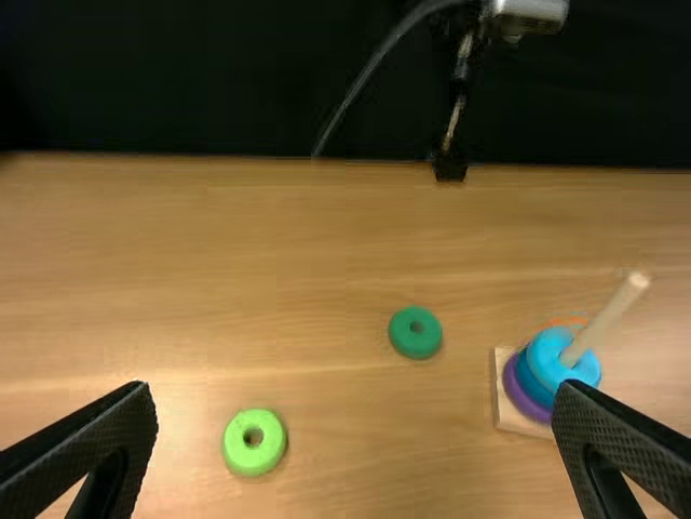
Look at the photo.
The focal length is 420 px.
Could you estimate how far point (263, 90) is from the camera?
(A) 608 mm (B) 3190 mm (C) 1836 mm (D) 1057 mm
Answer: A
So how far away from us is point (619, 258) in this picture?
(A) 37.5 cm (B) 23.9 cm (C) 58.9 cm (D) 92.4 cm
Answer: C
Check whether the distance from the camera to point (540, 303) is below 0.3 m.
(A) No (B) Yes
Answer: A
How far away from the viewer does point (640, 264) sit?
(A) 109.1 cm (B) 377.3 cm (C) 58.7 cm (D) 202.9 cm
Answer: C
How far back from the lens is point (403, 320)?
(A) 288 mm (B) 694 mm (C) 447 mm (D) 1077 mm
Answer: C
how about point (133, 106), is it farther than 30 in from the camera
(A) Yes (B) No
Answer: B
